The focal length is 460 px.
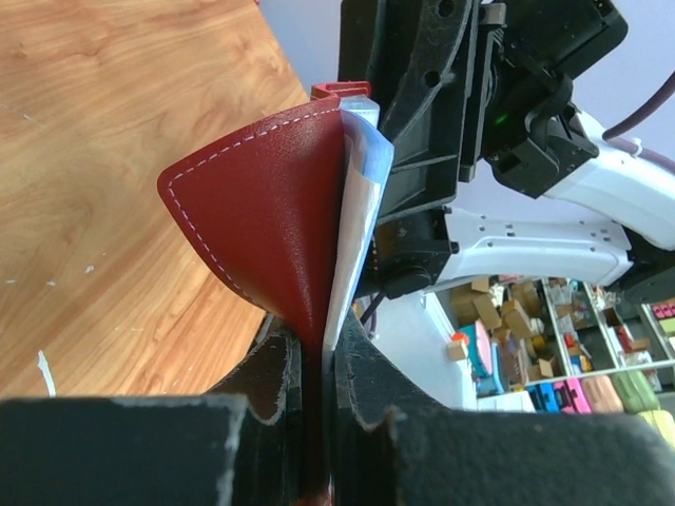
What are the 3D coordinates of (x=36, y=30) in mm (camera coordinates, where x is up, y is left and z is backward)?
(147, 199, -294)

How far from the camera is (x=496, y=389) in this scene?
3926 millimetres

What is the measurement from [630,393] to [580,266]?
414.5cm

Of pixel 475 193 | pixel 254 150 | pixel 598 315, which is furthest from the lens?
pixel 598 315

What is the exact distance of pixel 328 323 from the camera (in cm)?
10.4

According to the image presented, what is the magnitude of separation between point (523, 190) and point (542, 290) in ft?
15.639

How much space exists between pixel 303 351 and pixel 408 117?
0.146 m

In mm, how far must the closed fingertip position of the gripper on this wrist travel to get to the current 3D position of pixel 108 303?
189

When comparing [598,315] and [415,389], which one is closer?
[415,389]

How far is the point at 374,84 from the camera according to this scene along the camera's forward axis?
227 millimetres

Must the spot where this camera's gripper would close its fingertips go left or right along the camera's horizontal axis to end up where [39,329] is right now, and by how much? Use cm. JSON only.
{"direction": "left", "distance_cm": 15.4}

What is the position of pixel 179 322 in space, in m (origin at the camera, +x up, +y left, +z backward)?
(-0.050, 0.114, -0.324)

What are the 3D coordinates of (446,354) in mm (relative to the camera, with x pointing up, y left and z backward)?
(-195, -208, -877)

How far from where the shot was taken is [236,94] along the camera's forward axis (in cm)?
49.6

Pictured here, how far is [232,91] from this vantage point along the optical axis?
1.605 ft

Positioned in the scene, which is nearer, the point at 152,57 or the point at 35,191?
the point at 35,191

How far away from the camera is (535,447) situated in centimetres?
3.3

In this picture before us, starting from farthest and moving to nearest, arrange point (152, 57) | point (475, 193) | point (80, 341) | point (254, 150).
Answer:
point (475, 193) > point (152, 57) > point (80, 341) > point (254, 150)

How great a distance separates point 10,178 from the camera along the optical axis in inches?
9.76

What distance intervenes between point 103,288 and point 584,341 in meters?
4.869

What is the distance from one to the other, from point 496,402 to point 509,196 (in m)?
3.371

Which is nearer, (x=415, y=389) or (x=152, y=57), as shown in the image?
(x=415, y=389)

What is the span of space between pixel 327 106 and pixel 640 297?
507mm

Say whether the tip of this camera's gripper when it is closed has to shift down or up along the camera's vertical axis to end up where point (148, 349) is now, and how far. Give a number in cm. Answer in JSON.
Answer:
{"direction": "down", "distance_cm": 4.4}

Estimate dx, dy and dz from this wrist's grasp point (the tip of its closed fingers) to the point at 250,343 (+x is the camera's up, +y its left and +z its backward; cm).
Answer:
(-5.8, 6.9, -23.6)

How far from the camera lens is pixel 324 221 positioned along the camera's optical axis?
0.104 m

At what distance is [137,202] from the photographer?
0.324 meters
